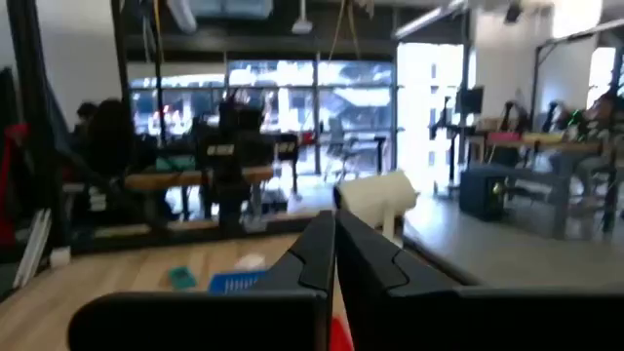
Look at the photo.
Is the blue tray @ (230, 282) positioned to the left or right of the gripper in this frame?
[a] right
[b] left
[b]
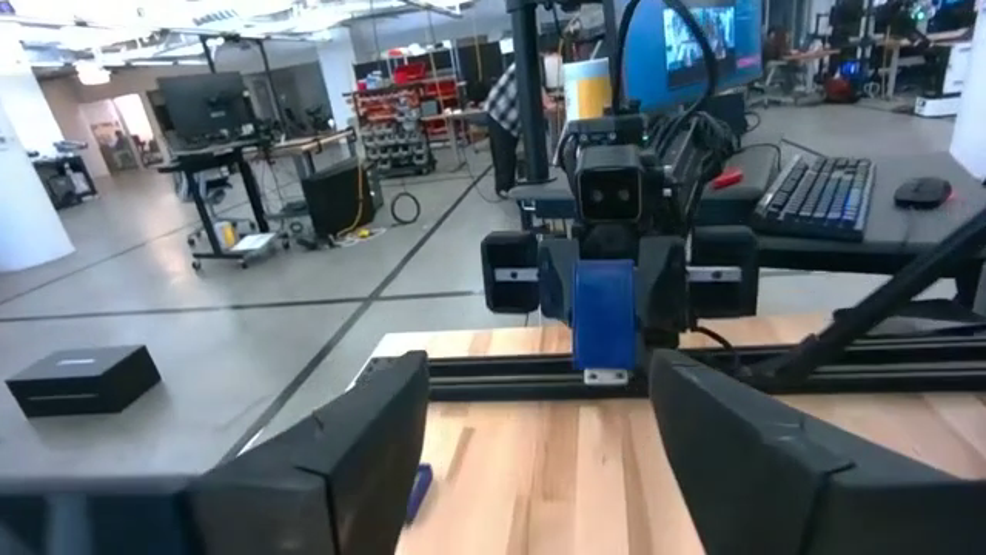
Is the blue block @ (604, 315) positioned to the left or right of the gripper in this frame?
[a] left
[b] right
[b]
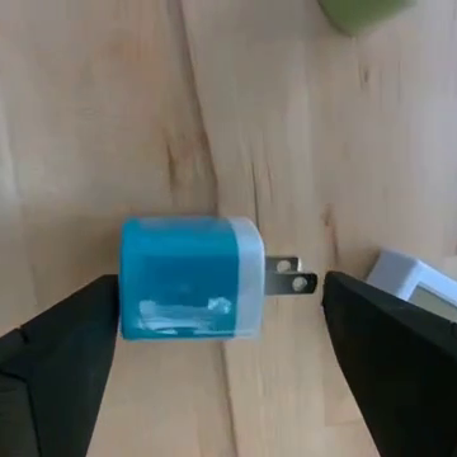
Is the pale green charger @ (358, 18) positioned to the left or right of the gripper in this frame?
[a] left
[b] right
[b]
